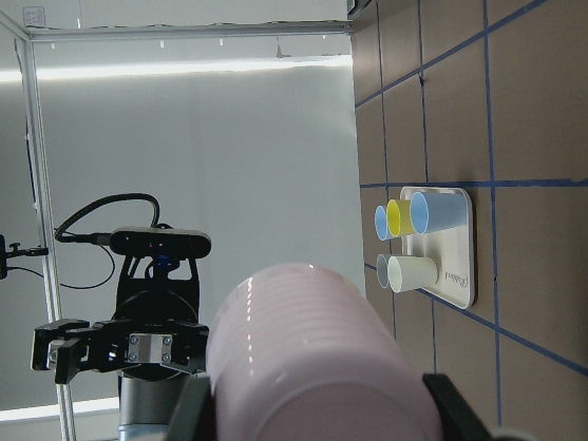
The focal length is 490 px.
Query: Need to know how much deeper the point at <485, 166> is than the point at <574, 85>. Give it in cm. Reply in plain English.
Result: Subtracting the depth of the point at <574, 85> from that of the point at <485, 166> gives 21.0 centimetres.
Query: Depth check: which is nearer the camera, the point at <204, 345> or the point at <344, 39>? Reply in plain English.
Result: Between the point at <344, 39> and the point at <204, 345>, the nearer to the camera turns out to be the point at <204, 345>.
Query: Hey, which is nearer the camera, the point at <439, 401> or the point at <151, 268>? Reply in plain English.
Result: Of the point at <439, 401> and the point at <151, 268>, the camera is closer to the point at <439, 401>.
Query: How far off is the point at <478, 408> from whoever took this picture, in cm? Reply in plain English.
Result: From the viewpoint of this photo, the point at <478, 408> is 89.7 centimetres away.
